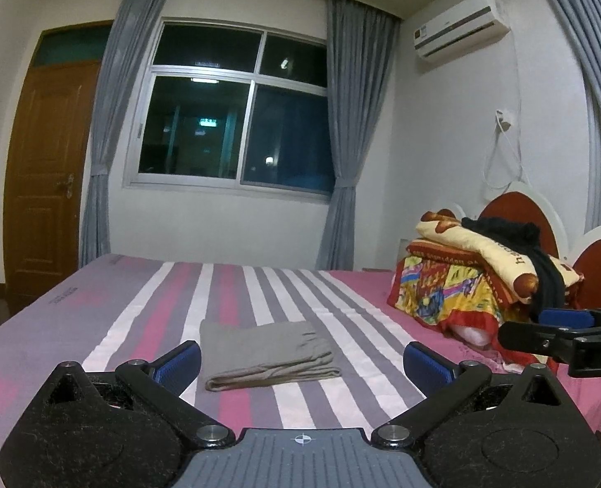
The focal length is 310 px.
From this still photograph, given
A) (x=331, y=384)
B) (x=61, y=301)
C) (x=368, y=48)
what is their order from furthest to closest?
(x=368, y=48)
(x=61, y=301)
(x=331, y=384)

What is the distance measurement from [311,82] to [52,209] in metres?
2.314

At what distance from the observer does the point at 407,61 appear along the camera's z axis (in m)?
2.274

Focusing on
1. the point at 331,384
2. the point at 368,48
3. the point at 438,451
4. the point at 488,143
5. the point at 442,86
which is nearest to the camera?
the point at 438,451

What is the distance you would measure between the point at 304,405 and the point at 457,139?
6.190 ft

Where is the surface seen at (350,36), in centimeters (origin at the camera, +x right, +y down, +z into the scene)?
(43.2, -183.0, 224.9)

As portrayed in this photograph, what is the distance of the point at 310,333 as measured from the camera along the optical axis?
0.750 meters

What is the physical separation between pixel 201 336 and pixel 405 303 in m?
0.860

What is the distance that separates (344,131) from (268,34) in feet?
3.582

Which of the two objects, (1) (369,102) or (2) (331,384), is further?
(1) (369,102)

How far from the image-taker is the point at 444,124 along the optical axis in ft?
6.170

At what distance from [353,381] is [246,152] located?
2050 mm

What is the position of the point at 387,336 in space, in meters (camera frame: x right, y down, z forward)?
(0.269, 0.280, 0.899)

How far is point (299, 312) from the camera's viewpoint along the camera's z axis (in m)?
1.033

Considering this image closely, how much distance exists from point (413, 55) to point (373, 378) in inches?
102.38

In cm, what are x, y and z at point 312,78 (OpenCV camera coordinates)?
(10.2, -141.7, 237.4)

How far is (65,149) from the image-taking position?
174.6 centimetres

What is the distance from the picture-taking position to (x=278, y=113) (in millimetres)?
2353

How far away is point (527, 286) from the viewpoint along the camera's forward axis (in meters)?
0.729

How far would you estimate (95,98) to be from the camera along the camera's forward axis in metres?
1.659

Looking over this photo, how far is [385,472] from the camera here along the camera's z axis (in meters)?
0.047

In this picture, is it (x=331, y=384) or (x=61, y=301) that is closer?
(x=331, y=384)
